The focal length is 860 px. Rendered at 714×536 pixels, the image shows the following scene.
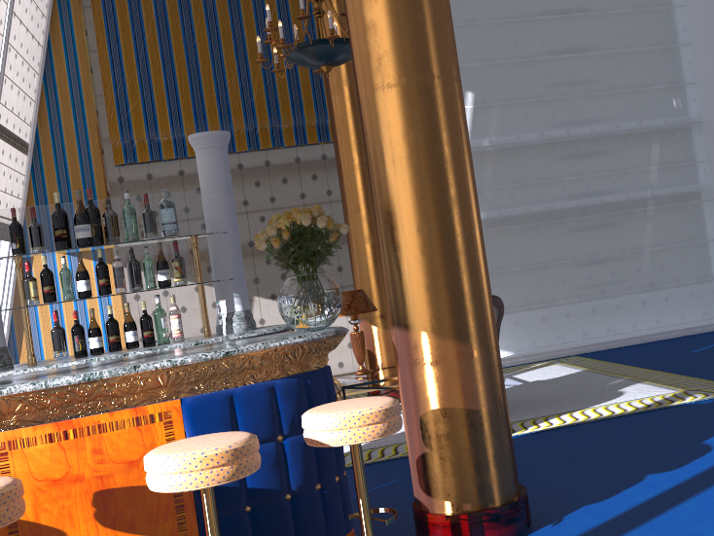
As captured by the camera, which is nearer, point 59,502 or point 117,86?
point 59,502

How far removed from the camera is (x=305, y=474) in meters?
3.70

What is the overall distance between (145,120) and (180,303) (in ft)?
17.9

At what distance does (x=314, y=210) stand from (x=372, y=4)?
98 centimetres

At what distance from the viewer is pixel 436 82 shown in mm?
3874

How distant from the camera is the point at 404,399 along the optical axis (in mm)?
3999

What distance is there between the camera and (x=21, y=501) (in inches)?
114

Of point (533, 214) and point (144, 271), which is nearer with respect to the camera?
point (144, 271)

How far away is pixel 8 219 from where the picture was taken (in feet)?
15.0

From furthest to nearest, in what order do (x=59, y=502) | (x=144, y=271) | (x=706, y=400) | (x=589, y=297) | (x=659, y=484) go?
(x=589, y=297) > (x=706, y=400) > (x=144, y=271) > (x=659, y=484) > (x=59, y=502)

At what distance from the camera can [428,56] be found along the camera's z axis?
387 centimetres

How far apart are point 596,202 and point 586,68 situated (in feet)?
5.48

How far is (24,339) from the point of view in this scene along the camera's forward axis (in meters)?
4.57

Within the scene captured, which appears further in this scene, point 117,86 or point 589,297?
point 589,297

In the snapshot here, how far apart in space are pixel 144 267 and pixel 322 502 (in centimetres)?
166

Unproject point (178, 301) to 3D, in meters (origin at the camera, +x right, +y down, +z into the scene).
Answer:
(-0.97, 0.18, 4.83)

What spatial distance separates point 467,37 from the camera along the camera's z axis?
1028cm

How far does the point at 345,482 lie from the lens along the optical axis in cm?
388

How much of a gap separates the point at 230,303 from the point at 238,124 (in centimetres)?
539

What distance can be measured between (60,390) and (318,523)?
120cm

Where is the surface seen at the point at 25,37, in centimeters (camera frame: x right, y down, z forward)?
(-335, -234, 901)

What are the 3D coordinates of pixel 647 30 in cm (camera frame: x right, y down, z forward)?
(365, -299, 1058)

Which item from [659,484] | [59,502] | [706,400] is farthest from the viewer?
[706,400]
